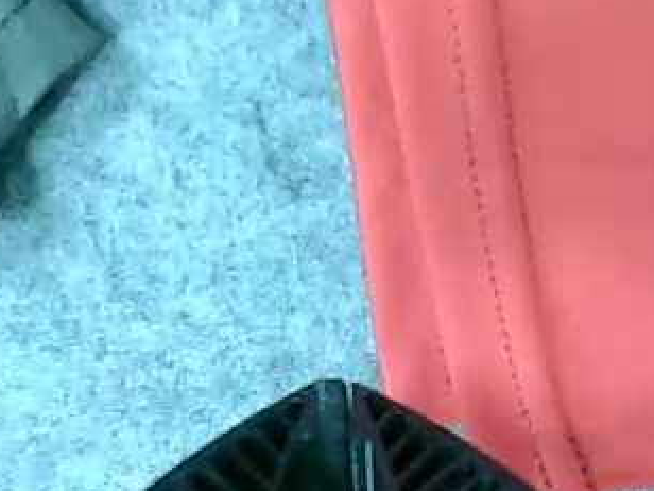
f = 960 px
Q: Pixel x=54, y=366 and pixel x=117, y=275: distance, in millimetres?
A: 22 millimetres
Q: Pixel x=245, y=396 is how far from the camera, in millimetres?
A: 178 millimetres
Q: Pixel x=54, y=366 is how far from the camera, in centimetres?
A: 17.9 centimetres
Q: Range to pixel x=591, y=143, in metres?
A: 0.160 metres
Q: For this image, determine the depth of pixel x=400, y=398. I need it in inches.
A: 6.8 inches
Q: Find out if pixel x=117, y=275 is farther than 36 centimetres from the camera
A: no
